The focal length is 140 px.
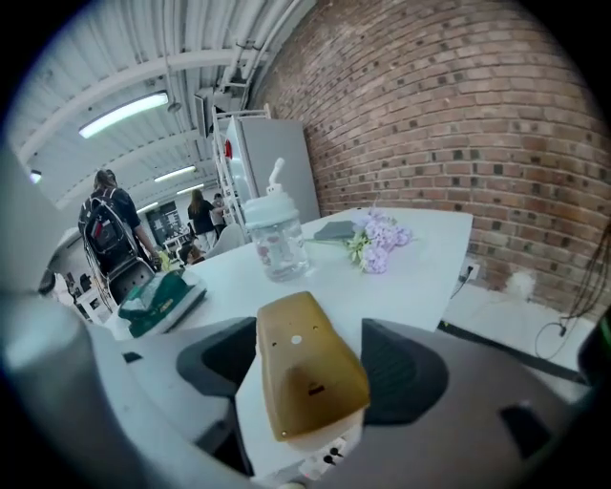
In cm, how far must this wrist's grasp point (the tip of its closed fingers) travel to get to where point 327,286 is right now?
12.7

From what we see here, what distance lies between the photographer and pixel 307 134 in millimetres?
1079

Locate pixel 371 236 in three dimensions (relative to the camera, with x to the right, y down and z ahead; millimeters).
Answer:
(102, -15, 209)

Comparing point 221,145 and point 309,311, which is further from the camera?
point 221,145

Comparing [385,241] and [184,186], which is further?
[184,186]

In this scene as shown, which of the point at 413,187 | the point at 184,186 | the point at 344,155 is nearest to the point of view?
the point at 413,187

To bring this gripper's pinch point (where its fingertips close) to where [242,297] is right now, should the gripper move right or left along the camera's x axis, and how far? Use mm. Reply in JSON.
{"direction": "left", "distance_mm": 110}

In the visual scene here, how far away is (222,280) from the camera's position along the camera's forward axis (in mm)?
322

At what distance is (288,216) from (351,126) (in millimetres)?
950

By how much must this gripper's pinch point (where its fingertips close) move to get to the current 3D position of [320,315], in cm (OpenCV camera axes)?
(2.3, 2.2, 3.9)

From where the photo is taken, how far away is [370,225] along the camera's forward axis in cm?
21.2

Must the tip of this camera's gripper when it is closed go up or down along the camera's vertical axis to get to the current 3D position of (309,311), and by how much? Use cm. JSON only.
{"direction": "down", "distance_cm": 2.1}

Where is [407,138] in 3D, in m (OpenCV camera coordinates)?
(0.515, -0.546, 0.535)

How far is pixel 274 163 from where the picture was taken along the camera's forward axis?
951mm

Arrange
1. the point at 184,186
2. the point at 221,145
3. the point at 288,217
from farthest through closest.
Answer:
1. the point at 184,186
2. the point at 221,145
3. the point at 288,217

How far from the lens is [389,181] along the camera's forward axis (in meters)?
0.72

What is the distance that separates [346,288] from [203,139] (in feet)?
14.57

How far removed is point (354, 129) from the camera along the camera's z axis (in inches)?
29.26

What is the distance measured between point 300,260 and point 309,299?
0.320 feet

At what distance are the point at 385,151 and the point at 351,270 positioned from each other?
2.624 ft

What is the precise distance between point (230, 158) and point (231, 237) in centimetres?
66.5

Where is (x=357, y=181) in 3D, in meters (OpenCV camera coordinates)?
(0.357, -0.437, 0.904)

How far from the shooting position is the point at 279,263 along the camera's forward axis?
24.2 cm

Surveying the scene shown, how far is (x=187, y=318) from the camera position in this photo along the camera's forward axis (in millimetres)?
201

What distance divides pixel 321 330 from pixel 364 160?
38.68 inches

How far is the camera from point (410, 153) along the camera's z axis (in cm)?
55.7

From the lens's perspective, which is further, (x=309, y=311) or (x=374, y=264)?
(x=374, y=264)
